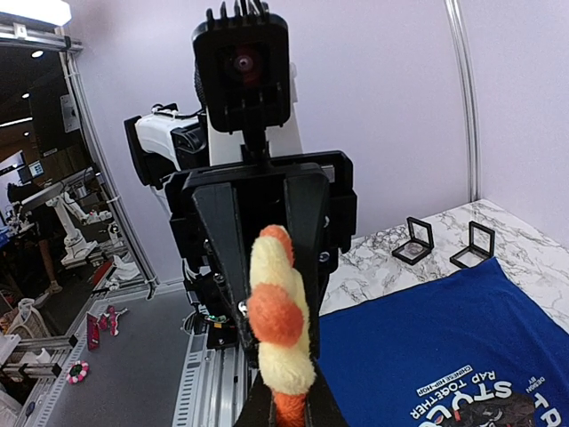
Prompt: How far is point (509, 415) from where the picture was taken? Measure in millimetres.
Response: 261 millimetres

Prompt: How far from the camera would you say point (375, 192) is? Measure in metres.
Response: 0.81 metres

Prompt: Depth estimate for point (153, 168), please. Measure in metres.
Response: 0.47 metres

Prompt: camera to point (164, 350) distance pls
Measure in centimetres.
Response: 59 centimetres

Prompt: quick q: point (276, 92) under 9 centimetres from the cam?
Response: no

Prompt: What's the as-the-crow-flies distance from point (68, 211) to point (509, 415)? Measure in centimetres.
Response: 159 centimetres

